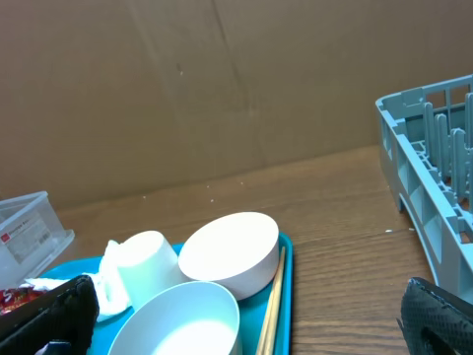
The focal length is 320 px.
**Question:** When packing items in order from the camera's right side to its left side, would the gripper be packed after the white cup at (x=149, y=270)?
**Answer:** no

**Question:** A person stands in front of the camera, facing it. Which of their hands, right or left, is nearer to the white cup?
**Answer:** right

